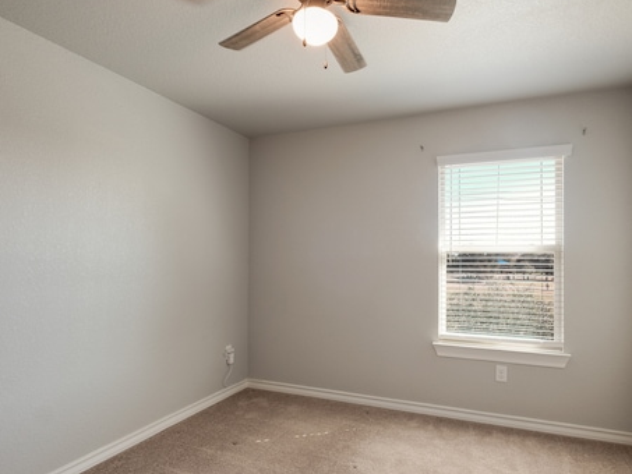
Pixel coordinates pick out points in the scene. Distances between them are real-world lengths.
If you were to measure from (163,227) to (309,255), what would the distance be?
47.8 inches

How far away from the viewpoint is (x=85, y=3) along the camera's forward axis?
1.93 m

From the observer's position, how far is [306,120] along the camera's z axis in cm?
331

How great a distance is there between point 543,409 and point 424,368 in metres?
0.87

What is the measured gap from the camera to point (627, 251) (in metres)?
2.38

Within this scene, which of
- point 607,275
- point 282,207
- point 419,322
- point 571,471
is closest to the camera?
point 571,471

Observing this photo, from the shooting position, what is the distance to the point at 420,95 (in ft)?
8.94

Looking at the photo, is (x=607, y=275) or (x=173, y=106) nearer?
(x=607, y=275)

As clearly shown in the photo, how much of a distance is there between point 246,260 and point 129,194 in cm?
132

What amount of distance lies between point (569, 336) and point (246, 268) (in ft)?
9.08

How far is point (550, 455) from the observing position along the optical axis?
2.20 meters

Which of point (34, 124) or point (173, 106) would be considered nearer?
point (34, 124)

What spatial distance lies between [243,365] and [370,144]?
2.35 m

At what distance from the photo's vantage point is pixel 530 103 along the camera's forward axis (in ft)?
8.85

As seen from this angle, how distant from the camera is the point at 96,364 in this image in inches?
94.4

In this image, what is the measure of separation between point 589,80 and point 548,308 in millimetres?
1550

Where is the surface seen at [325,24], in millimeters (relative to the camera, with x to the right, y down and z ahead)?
(47, -825, 1544)

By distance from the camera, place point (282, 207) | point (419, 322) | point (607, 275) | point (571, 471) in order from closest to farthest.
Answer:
point (571, 471)
point (607, 275)
point (419, 322)
point (282, 207)

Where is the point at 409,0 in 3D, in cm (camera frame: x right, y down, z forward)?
(35, -87, 143)

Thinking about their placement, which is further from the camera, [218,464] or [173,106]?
[173,106]

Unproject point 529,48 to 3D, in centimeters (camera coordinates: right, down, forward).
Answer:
(118, -104, 207)

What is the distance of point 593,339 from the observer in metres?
2.43

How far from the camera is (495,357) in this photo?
2.67m
